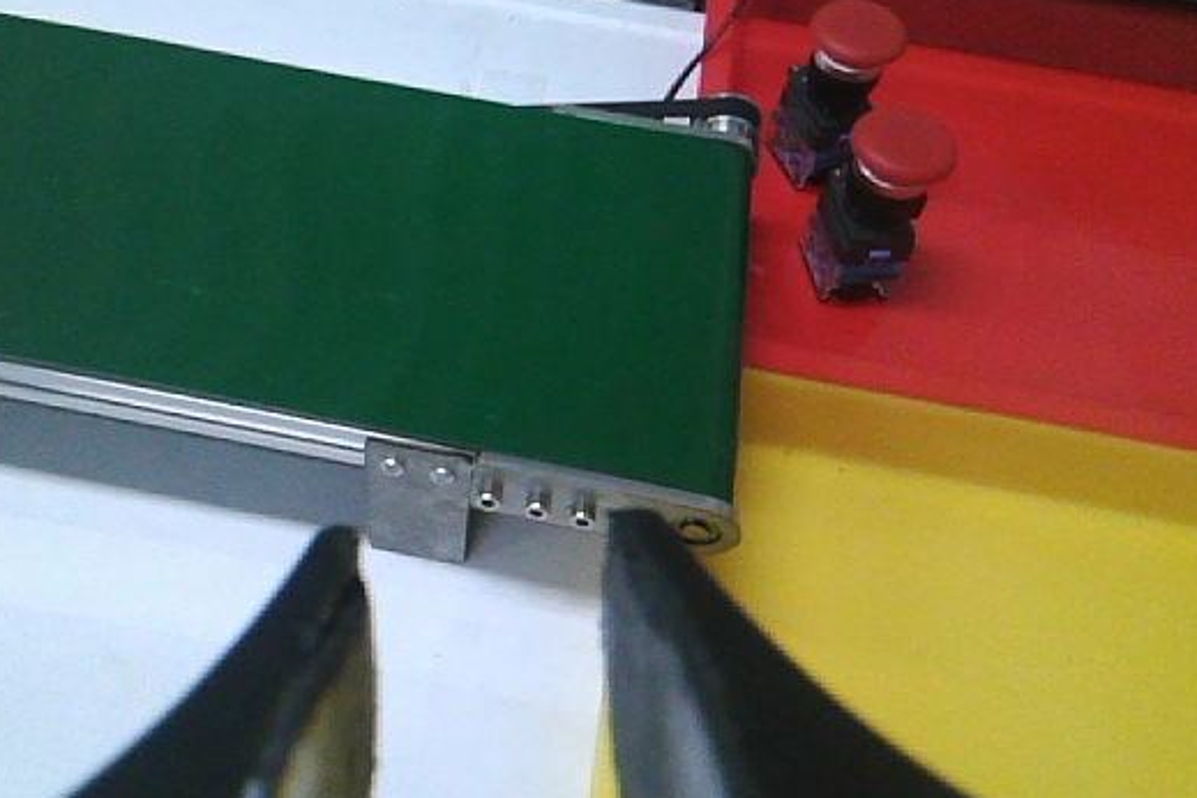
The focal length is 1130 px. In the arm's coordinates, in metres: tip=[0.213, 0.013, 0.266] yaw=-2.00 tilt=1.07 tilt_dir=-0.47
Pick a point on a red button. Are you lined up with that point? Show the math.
Red button: pixel (856, 33)
Spot straight below the gripper: below the picture
Gap right in the picture ≈ 0.158 m
Gap up in the picture ≈ 0.321 m
Picture right, in the arm's axes = (cos(yaw), sin(yaw)) = (cos(-2.00), sin(-2.00)) = (-0.416, -0.909)
Picture up, in the arm's axes = (-sin(yaw), cos(yaw)) = (0.909, -0.416)
Move = gap right * picture right + gap up * picture up = 0.158 * (-0.416, -0.909) + 0.321 * (0.909, -0.416) = (0.226, -0.277) m
Goal = tip + move = (0.213, 0.013) + (0.226, -0.277) = (0.439, -0.264) m
Length of the move = sqrt(0.226^2 + (-0.277)^2) = 0.357 m
Lined up (within 0.02 m)? 0.357 >= 0.02, so no
